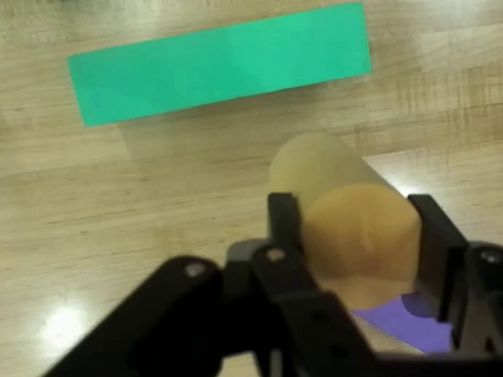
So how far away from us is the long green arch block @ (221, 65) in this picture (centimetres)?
Around 27 centimetres.
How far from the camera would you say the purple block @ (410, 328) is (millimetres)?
Around 353 millimetres.
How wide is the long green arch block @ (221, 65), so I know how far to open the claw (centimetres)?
Around 4 centimetres.
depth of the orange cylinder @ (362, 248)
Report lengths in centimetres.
Around 15 centimetres.
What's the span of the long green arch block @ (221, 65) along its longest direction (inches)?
Around 6 inches.
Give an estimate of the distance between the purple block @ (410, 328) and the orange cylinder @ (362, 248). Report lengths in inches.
Around 9 inches.
